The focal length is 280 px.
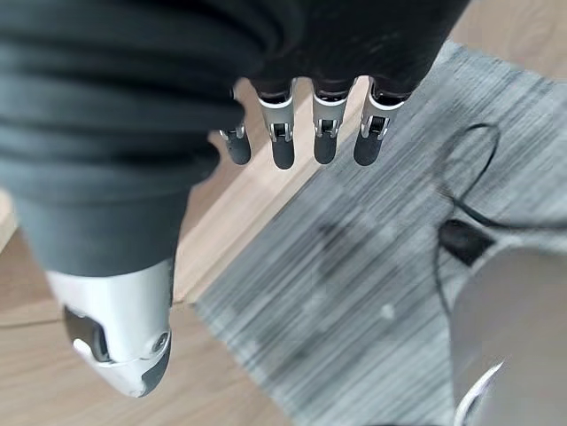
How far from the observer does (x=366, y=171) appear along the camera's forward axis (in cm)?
63.2

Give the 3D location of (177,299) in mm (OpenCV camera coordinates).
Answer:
(-228, 181, 692)

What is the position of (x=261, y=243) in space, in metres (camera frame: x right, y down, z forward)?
(-0.020, 0.044, 0.713)

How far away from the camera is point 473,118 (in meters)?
0.560

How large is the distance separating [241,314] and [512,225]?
1.985ft

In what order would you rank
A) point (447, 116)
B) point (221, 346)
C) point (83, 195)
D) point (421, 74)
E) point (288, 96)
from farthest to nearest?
point (221, 346) > point (447, 116) > point (288, 96) > point (421, 74) > point (83, 195)

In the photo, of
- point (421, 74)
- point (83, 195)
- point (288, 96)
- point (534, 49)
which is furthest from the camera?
point (534, 49)

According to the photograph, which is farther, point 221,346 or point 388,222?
point 221,346

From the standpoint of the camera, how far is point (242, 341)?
703mm

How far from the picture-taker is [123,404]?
45.8 centimetres

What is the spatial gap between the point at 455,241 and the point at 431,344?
8.21 inches

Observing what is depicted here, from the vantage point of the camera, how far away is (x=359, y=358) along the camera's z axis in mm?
598

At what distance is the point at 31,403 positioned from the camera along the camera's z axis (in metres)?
0.360

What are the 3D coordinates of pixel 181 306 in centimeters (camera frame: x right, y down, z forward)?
(-21.8, 19.7, 68.7)

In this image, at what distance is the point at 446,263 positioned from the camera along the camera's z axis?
1.823 ft

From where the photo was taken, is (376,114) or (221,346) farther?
(221,346)

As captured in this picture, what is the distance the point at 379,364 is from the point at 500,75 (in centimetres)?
62.9

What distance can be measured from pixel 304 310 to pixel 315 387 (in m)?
0.167

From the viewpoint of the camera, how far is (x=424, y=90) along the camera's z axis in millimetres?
600

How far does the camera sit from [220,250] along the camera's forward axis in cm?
68.8

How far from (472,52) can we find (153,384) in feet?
2.407

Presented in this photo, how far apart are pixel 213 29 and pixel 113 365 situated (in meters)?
0.063
